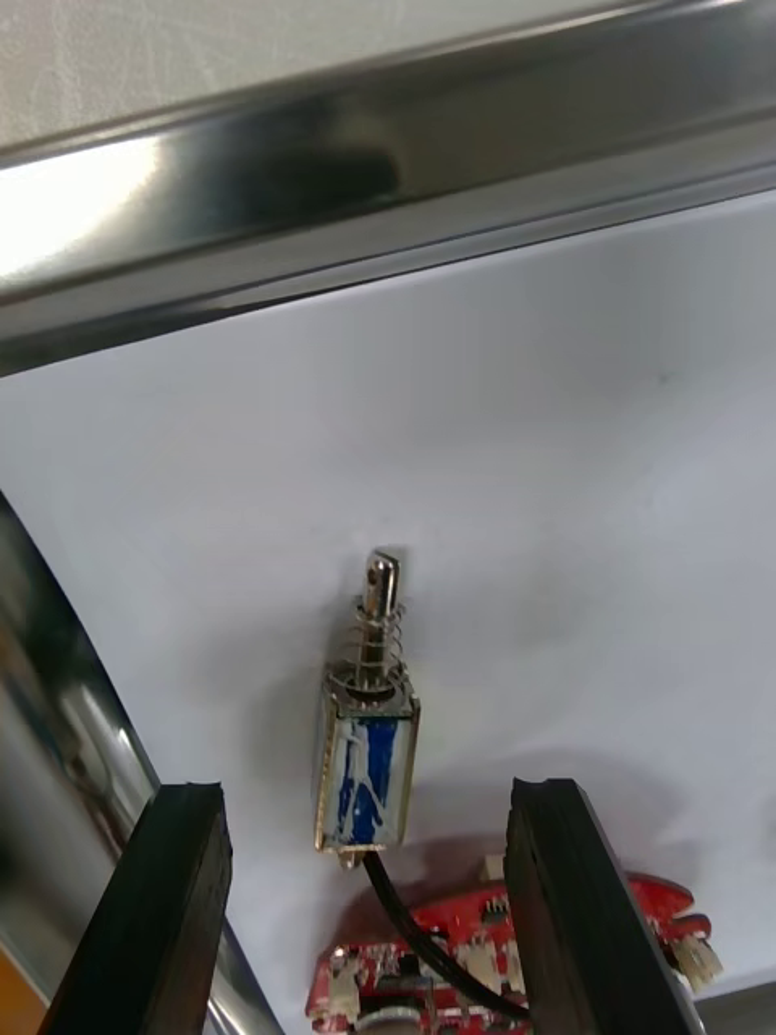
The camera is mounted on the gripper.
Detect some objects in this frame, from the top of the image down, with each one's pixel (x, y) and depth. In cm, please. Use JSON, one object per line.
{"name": "small metal solenoid", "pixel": [369, 718], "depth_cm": 10.5}
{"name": "red circuit board", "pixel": [356, 985], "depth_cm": 13.1}

